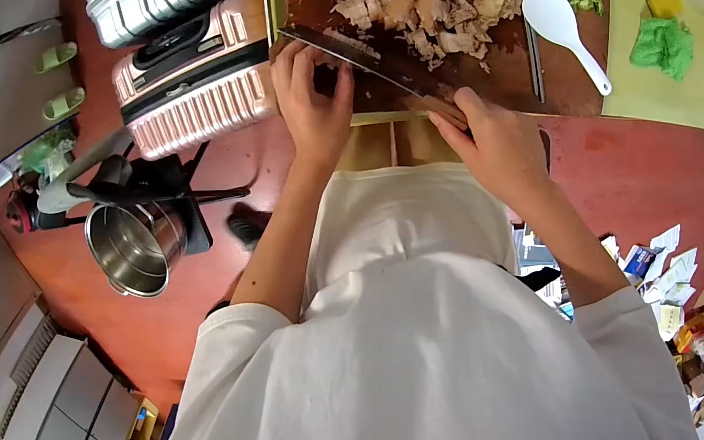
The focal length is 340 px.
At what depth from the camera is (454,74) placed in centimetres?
37.3

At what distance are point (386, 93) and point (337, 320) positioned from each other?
0.28 metres

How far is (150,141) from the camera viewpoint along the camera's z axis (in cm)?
61.8

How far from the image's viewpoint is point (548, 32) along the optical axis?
1.054 feet

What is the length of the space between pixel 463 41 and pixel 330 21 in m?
0.15

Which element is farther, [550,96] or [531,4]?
[550,96]

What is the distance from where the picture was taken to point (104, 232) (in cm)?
92.0

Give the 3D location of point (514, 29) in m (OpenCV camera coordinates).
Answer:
(0.193, -0.240, 0.333)

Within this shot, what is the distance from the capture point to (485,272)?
0.27 meters

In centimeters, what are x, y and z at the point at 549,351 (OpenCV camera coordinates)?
(13.8, 9.2, 19.4)

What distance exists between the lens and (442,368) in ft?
0.66

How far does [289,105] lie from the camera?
327 mm

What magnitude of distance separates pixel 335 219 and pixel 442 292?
0.21 metres

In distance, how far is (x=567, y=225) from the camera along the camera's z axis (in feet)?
0.87

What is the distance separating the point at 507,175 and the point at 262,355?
26.3 centimetres

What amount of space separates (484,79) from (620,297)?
11.68 inches

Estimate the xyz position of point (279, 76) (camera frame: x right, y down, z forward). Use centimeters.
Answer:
(-7.7, -14.8, 32.1)

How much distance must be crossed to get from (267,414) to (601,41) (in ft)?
1.82

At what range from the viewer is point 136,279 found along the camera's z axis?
935 mm
